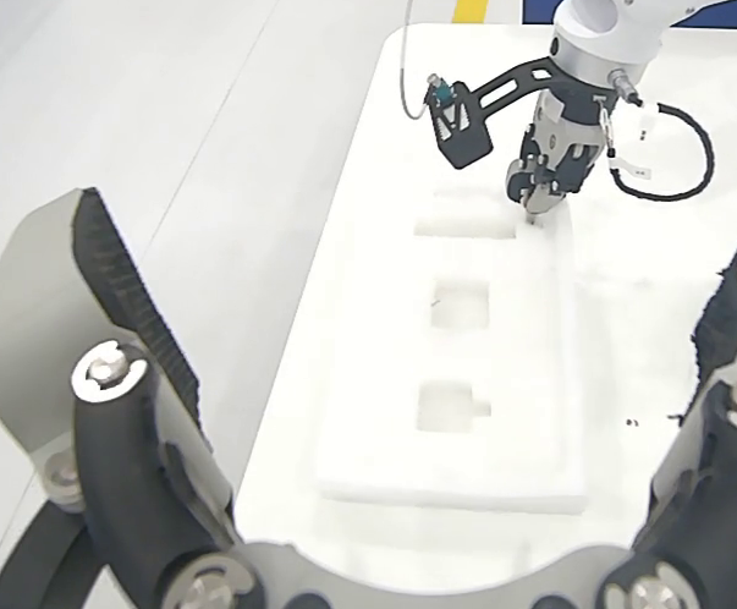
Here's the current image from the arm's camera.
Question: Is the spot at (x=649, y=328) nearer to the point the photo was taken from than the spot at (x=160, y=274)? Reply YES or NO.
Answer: YES.

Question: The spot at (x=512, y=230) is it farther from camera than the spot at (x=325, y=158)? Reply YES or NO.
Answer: NO.

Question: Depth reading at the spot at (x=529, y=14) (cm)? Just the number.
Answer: 80.9

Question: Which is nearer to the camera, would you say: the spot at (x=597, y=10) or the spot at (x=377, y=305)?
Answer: spot at (x=597, y=10)

